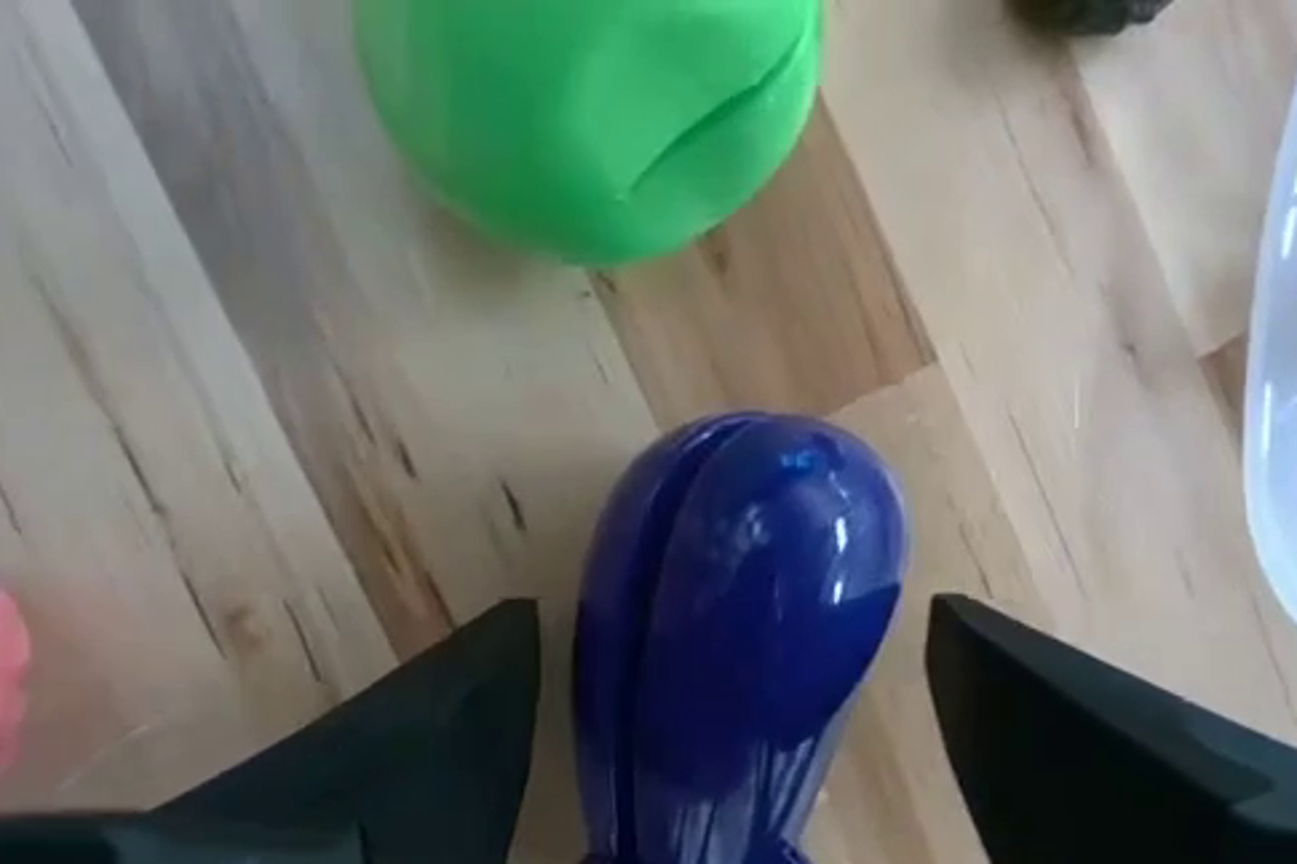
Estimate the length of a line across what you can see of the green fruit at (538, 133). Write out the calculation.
Actual span ≈ 4.3 cm
Opposite edges: (389, 133), (800, 133)
Span in the image = 800 − 389 = 411 px
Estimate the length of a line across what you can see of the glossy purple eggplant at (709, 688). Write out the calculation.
Actual span ≈ 2.9 cm
Opposite edges: (576, 677), (848, 701)
Span in the image = √((848 − 576)² + (701 − 677)²) = 273 px
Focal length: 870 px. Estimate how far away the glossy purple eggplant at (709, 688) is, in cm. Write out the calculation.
Depth = focal length × actual span / span in the image = 870 × 2.9 / 273 = 9.2 cm
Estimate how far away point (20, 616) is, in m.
0.09
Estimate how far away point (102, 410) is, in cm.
10.4
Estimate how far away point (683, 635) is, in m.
0.09
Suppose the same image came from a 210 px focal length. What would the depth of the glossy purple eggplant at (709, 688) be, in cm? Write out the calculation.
Depth = focal length × actual span / span in the image = 210 × 2.9 / 273 = 2.2 cm
